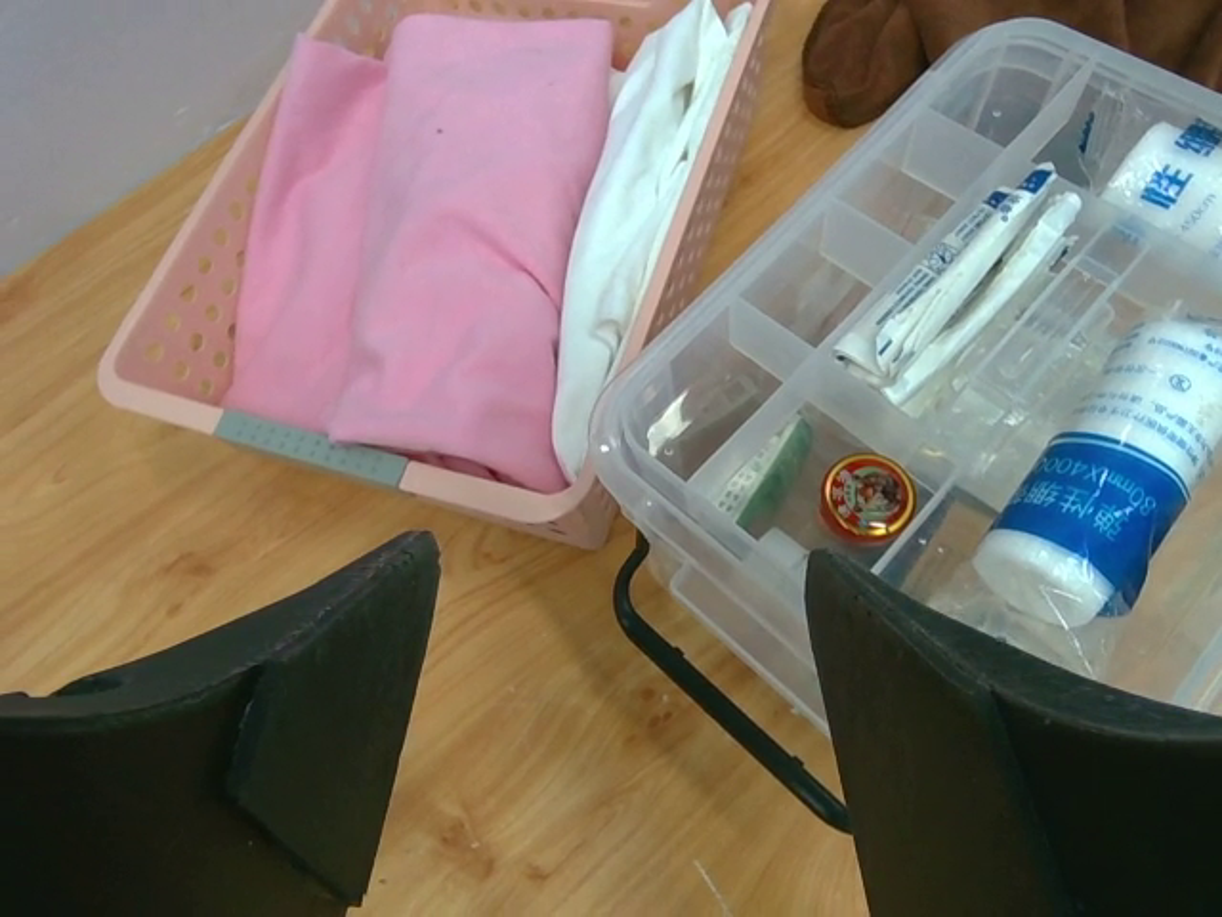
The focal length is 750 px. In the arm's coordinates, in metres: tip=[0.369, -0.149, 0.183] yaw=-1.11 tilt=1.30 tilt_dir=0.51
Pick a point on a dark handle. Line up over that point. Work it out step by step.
Dark handle: pixel (669, 658)
Going straight down, the gripper lands at: (683, 676)
Gap right in the image ≈ -0.005 m
Gap up in the image ≈ 0.007 m
Image right, in the arm's axes = (cos(yaw), sin(yaw)) = (cos(-1.11), sin(-1.11)) = (0.445, -0.896)
Image up, in the arm's axes = (-sin(yaw), cos(yaw)) = (0.896, 0.445)
Move = gap right · image right + gap up · image up = -0.005 · (0.445, -0.896) + 0.007 · (0.896, 0.445) = (0.004, 0.008) m
New position = tip + move = (0.369, -0.149) + (0.004, 0.008) = (0.373, -0.141) m
Length of the move = √(0.004² + 0.008²) = 0.009 m
Lined up before moving (within 0.02 m)? 0.009 < 0.02, so yes
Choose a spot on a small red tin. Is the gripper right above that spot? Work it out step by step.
Small red tin: pixel (867, 505)
Going straight down, the gripper lands at: (683, 676)
Gap right in the image ≈ 0.058 m
Gap up in the image ≈ 0.030 m
Image right, in the arm's axes = (cos(yaw), sin(yaw)) = (cos(-1.11), sin(-1.11)) = (0.445, -0.896)
Image up, in the arm's axes = (-sin(yaw), cos(yaw)) = (0.896, 0.445)
Move = gap right · image right + gap up · image up = 0.058 · (0.445, -0.896) + 0.030 · (0.896, 0.445) = (0.053, -0.039) m
New position = tip + move = (0.369, -0.149) + (0.053, -0.039) = (0.422, -0.188) m
Length of the move = √(0.053² + (-0.039)²) = 0.066 m
Lined up (within 0.02 m)? 0.066 ≥ 0.02, so no
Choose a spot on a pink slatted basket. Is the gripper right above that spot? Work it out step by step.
Pink slatted basket: pixel (167, 363)
Going straight down, the gripper lands at: (683, 676)
Gap right in the image ≈ -0.214 m
Gap up in the image ≈ 0.120 m
Image right, in the arm's axes = (cos(yaw), sin(yaw)) = (cos(-1.11), sin(-1.11)) = (0.445, -0.896)
Image up, in the arm's axes = (-sin(yaw), cos(yaw)) = (0.896, 0.445)
Move = gap right · image right + gap up · image up = -0.214 · (0.445, -0.896) + 0.120 · (0.896, 0.445) = (0.012, 0.245) m
New position = tip + move = (0.369, -0.149) + (0.012, 0.245) = (0.381, 0.096) m
Length of the move = √(0.012² + 0.245²) = 0.245 m
Lined up (within 0.02 m)? 0.245 ≥ 0.02, so no
